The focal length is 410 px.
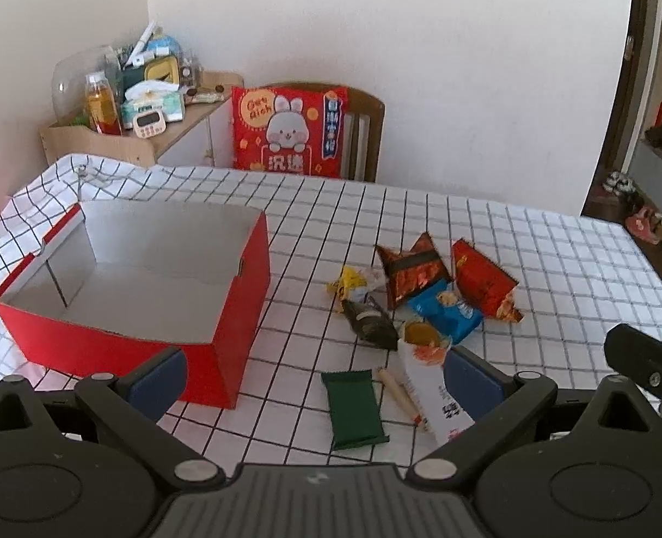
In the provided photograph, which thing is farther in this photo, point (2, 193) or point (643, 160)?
point (643, 160)

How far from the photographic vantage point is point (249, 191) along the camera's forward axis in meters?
0.704

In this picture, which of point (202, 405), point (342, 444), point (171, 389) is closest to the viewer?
point (171, 389)

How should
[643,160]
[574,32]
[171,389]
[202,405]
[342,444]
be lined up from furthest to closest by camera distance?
1. [643,160]
2. [574,32]
3. [202,405]
4. [342,444]
5. [171,389]

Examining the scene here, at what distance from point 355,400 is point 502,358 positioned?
0.182 meters

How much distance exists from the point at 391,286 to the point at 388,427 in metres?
0.180

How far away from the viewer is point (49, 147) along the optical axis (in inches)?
30.18

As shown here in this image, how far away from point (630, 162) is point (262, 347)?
318.3cm

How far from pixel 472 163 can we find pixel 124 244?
113.3cm

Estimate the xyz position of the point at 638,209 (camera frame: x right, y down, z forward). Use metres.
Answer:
(2.066, -0.371, 2.131)

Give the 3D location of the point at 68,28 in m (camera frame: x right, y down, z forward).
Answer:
(-0.672, -0.616, 0.749)

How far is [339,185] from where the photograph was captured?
0.729 m

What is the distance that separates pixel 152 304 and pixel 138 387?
42.1cm

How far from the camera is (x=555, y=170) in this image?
124.4 centimetres

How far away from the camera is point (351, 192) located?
0.707 m

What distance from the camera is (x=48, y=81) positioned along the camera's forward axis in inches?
29.05

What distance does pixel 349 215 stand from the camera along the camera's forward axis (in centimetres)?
65.3

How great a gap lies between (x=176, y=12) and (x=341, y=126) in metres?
0.684

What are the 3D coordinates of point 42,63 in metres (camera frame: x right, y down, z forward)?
(-0.689, -0.488, 0.701)

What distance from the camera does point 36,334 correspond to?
337 millimetres

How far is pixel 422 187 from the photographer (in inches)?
54.00

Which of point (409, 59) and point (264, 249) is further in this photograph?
point (409, 59)

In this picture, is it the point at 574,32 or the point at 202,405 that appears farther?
the point at 574,32
